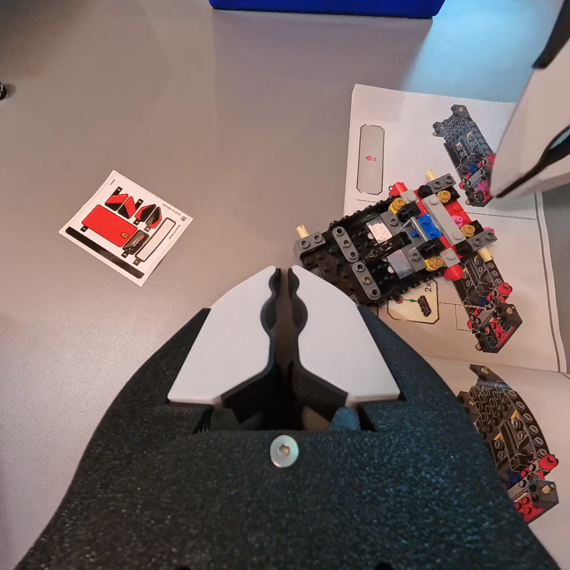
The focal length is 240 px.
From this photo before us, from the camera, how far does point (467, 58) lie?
18.8 cm

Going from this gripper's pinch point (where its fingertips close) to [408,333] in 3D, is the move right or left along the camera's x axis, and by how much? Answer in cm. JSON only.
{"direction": "right", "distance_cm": 7.1}

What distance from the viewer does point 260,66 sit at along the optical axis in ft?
0.61

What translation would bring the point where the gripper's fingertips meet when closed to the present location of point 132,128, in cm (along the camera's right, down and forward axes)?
(-10.9, -10.4, 2.7)

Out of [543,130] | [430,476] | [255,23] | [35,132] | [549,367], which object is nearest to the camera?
[430,476]

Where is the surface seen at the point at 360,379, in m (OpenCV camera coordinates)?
(0.022, 0.027, 0.068)

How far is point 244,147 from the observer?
16.9 centimetres

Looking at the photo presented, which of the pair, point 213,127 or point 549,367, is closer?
point 549,367

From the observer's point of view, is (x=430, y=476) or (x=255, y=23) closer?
(x=430, y=476)

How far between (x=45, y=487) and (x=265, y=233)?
0.18 m

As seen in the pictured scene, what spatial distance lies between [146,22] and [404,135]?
22.6 centimetres

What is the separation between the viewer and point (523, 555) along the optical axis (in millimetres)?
40

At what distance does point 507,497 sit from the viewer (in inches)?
1.81

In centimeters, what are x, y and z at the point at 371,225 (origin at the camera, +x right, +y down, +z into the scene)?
(5.4, -3.7, 14.9)

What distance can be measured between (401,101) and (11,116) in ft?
0.93

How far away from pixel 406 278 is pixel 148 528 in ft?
0.47

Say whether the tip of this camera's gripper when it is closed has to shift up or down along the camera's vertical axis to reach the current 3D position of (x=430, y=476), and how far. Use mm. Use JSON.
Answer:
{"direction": "down", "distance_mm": 45}

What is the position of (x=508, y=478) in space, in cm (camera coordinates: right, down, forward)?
(10.3, 8.9, 11.0)

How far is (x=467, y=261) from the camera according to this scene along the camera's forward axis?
0.485 ft

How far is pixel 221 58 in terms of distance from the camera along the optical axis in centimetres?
18.6

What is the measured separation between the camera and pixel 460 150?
6.60 inches

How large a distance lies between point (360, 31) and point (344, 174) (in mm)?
135

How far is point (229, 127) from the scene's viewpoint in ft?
0.56

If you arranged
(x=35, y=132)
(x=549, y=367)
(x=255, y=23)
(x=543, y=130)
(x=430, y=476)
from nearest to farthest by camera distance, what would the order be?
(x=430, y=476) → (x=543, y=130) → (x=549, y=367) → (x=35, y=132) → (x=255, y=23)

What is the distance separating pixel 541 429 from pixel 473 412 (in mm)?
30

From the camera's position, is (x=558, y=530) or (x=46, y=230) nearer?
(x=558, y=530)

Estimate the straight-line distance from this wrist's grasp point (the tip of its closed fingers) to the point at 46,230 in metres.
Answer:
0.15
